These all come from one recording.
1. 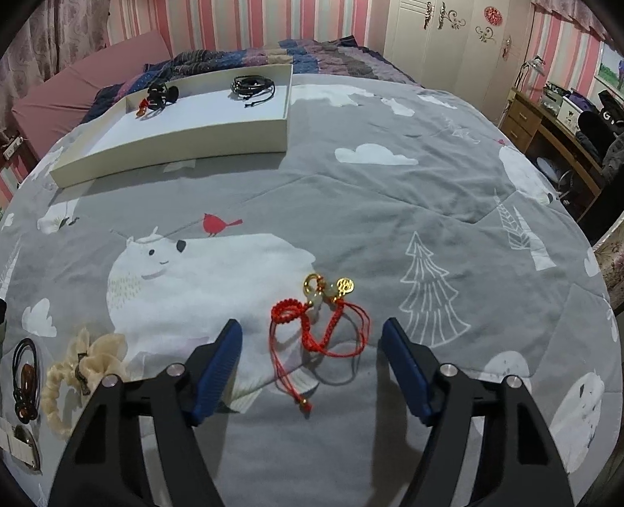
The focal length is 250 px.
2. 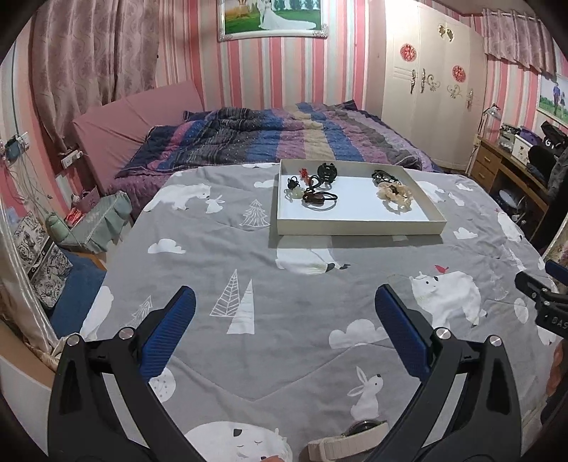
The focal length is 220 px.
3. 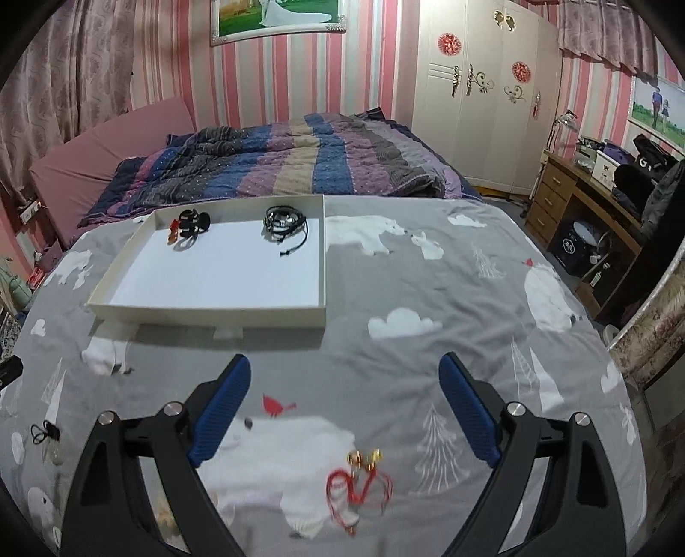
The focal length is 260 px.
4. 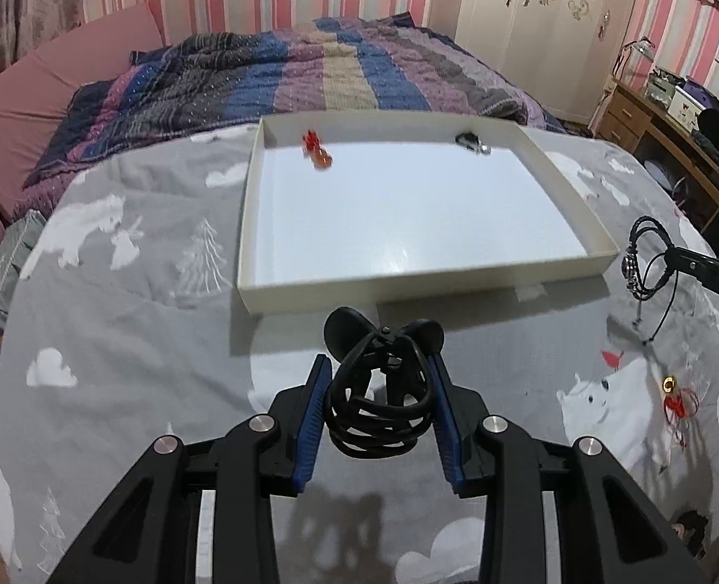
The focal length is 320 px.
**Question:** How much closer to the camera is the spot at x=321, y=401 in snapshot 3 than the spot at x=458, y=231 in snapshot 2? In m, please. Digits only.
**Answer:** 0.155

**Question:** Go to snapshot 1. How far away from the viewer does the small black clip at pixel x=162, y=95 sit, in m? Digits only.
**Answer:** 0.283

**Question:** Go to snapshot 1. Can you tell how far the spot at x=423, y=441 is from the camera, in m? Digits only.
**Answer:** 0.090

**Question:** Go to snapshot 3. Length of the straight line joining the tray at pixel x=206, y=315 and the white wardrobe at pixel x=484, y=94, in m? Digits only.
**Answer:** 2.583

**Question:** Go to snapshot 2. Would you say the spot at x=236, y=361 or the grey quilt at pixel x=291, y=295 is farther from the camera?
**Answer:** grey quilt at pixel x=291, y=295

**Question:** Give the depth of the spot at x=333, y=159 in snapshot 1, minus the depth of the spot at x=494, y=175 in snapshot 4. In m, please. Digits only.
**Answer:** -0.127

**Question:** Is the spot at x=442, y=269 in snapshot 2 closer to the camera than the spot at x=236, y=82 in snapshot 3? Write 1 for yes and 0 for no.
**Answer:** 1

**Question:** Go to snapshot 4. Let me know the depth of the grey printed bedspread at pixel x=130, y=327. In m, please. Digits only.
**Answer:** 0.205

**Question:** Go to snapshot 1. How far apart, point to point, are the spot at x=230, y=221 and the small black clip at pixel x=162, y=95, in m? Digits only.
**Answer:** 0.321

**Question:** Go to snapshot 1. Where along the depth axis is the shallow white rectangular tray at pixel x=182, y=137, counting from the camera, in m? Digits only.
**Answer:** 0.185

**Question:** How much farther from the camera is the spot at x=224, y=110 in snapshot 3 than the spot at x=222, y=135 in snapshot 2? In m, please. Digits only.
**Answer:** 0.638

